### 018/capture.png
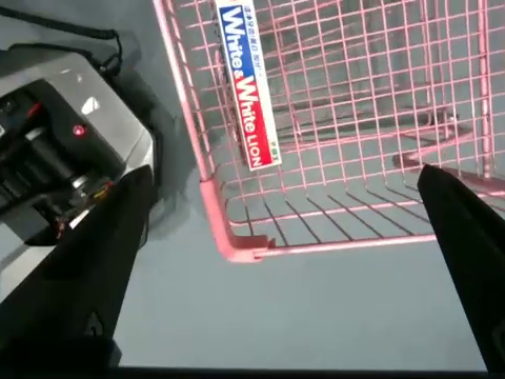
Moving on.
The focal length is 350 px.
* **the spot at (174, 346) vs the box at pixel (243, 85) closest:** the box at pixel (243, 85)
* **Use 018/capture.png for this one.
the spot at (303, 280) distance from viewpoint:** 110.0 cm
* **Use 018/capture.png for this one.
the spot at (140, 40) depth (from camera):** 93.2 cm
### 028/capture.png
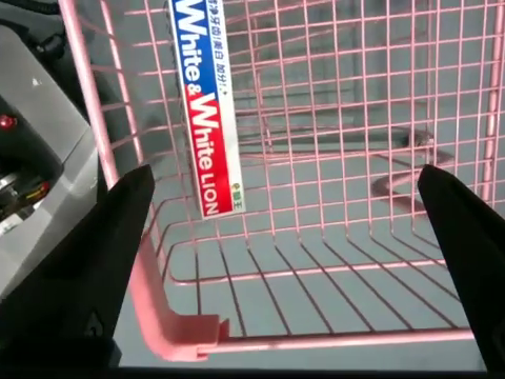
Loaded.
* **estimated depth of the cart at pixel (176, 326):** 22.4 cm
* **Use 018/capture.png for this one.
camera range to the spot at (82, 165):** 84.7 cm
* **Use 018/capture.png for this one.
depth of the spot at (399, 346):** 115.5 cm
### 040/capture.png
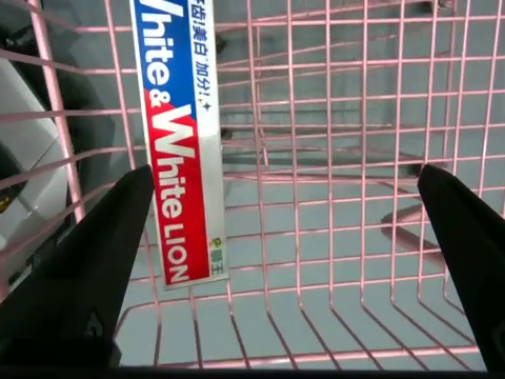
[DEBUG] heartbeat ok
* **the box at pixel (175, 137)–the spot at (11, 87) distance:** 54.5 cm
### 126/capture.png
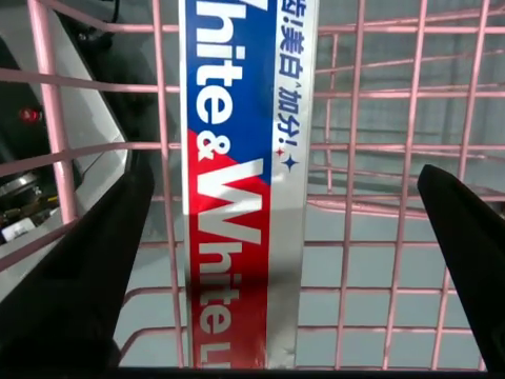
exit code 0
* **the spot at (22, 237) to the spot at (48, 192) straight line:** 10.4 cm
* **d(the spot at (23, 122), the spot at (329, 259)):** 65.1 cm
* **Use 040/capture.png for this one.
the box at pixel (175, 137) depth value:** 16.2 cm
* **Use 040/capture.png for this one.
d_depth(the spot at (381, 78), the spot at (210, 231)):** 62.2 cm
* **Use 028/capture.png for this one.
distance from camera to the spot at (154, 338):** 21.0 cm
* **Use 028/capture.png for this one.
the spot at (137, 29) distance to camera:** 80.8 cm
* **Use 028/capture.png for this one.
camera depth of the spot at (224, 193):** 26.2 cm
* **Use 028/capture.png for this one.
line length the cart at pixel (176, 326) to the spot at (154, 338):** 1.7 cm
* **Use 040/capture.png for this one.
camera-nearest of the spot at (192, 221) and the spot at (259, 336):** the spot at (192, 221)
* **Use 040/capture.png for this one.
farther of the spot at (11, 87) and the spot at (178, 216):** the spot at (11, 87)
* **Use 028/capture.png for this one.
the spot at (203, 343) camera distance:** 21.7 cm
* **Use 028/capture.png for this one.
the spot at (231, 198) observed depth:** 26.4 cm
